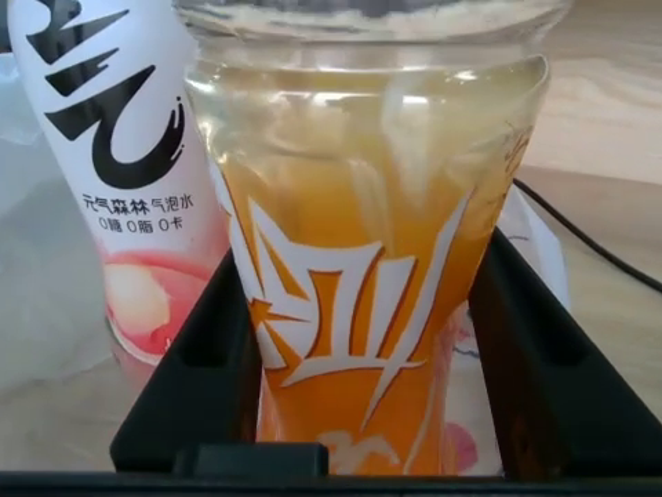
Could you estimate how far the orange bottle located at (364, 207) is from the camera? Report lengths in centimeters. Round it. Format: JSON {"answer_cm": 7}
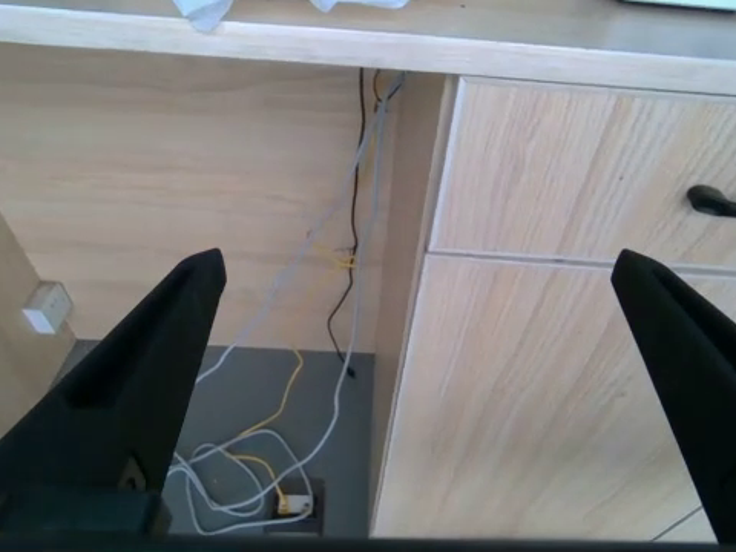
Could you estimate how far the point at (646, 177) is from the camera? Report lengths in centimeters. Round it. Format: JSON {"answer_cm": 31}
